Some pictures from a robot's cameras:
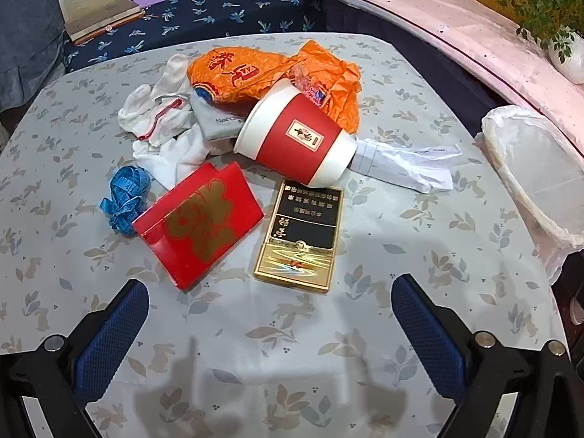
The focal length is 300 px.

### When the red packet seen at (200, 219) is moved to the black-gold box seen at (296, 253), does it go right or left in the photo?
right

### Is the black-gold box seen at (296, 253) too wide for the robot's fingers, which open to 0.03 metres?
yes

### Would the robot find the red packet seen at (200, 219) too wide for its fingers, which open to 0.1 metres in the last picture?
no

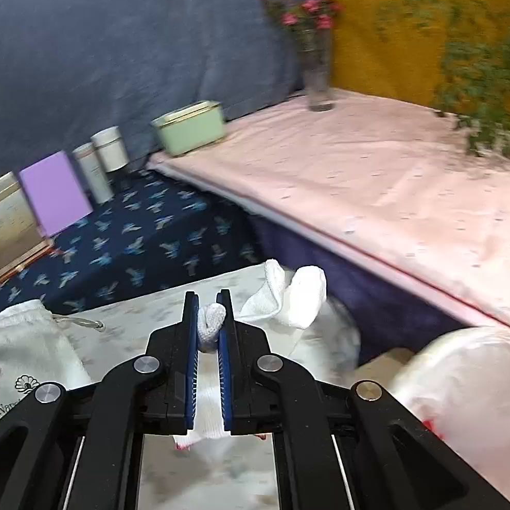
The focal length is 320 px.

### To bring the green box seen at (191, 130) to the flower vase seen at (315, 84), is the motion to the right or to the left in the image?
right

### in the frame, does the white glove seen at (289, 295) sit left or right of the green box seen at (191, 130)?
right

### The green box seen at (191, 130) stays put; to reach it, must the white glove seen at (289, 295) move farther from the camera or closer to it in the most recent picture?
farther

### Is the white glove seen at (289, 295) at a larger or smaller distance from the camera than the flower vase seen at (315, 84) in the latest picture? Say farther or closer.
closer

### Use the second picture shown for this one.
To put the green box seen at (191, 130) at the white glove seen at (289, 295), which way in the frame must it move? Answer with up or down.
down

